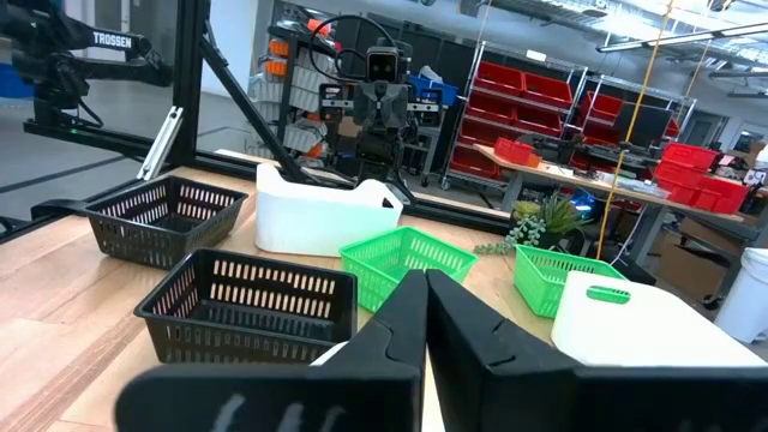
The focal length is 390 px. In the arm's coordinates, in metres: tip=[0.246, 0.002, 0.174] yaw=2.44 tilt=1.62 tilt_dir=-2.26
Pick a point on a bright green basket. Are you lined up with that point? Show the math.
Bright green basket: at (403, 245)
Where the gripper would land if lowered vertically: below the image
Error right in the image ~ 0.041 m
Error up in the image ~ 0.392 m
Image right, in the arm's axes = (cos(yaw), sin(yaw)) = (cos(2.44), sin(2.44)) = (-0.764, 0.645)
Image up, in the arm's axes = (-sin(yaw), cos(yaw)) = (-0.645, -0.764)
Move = error right * image right + error up * image up = 0.041 * (-0.764, 0.645) + 0.392 * (-0.645, -0.764) = (-0.284, -0.273) m
New position = tip + move = (0.246, 0.002) + (-0.284, -0.273) = (-0.038, -0.271) m
Distance to move = sqrt((-0.284)**2 + (-0.273)**2) = 0.394 m
Lined up (within 0.02 m)? 0.394 >= 0.02, so no
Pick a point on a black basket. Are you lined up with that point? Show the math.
Black basket: at (241, 307)
Where the gripper would land if lowered vertically: below the image
Error right in the image ~ -0.116 m
Error up in the image ~ 0.228 m
Image right, in the arm's axes = (cos(yaw), sin(yaw)) = (cos(2.44), sin(2.44)) = (-0.764, 0.645)
Image up, in the arm's axes = (-sin(yaw), cos(yaw)) = (-0.645, -0.764)
Move = error right * image right + error up * image up = -0.116 * (-0.764, 0.645) + 0.228 * (-0.645, -0.764) = (-0.058, -0.249) m
New position = tip + move = (0.246, 0.002) + (-0.058, -0.249) = (0.188, -0.247) m
Distance to move = sqrt((-0.058)**2 + (-0.249)**2) = 0.256 m
Lined up (within 0.02 m)? 0.256 >= 0.02, so no
